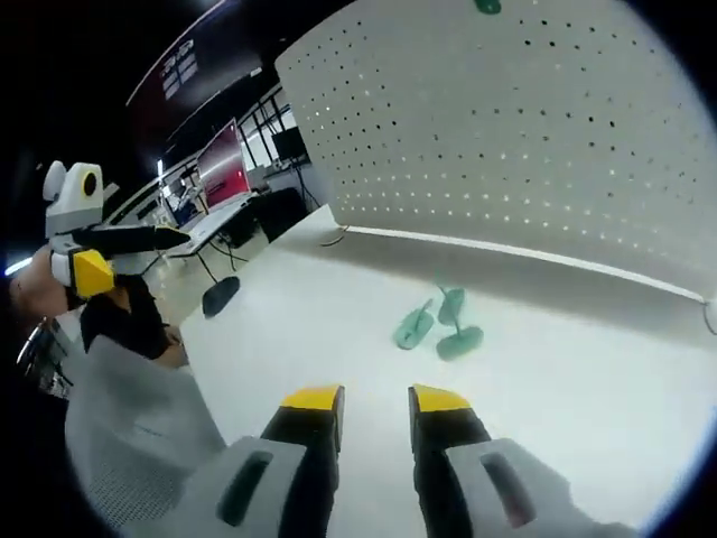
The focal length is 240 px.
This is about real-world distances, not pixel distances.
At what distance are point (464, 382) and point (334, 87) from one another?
38.5cm

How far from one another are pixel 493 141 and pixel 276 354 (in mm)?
342

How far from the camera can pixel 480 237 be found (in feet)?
0.95

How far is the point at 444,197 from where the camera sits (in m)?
0.28

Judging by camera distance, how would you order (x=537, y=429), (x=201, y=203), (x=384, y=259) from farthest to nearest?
(x=201, y=203) → (x=384, y=259) → (x=537, y=429)

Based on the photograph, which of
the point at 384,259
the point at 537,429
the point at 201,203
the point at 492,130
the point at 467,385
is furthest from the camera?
the point at 201,203

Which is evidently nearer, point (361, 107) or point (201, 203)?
point (361, 107)

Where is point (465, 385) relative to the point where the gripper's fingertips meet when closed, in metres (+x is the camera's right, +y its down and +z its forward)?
(0.064, 0.034, 0.041)

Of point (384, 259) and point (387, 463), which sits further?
point (384, 259)

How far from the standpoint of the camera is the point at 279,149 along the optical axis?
238.9 centimetres

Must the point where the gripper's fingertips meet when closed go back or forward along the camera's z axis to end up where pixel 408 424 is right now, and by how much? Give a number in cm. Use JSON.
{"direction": "forward", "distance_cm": 2.9}

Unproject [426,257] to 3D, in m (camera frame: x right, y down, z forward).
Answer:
(0.073, -0.025, 0.318)

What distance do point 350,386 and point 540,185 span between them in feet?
0.92

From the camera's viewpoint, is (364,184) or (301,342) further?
(364,184)

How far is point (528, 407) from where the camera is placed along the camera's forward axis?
0.433 feet

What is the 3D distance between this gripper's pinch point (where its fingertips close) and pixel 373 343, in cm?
10.6

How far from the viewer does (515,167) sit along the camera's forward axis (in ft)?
0.66

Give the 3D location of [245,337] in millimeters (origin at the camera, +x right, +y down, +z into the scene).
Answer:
(-180, 89, 294)

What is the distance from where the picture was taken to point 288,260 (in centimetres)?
43.9

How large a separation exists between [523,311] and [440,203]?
17.2 centimetres

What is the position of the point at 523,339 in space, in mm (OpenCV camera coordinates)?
(137, 58, 179)

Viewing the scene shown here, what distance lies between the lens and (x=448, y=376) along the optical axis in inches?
7.09

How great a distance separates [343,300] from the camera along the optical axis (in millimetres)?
298

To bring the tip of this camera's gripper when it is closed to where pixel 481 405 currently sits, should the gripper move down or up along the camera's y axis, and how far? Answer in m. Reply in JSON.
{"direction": "down", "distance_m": 0.045}

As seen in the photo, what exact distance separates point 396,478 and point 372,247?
322 millimetres

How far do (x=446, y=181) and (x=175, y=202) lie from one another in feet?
18.06

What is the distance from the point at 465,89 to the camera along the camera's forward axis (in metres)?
0.17
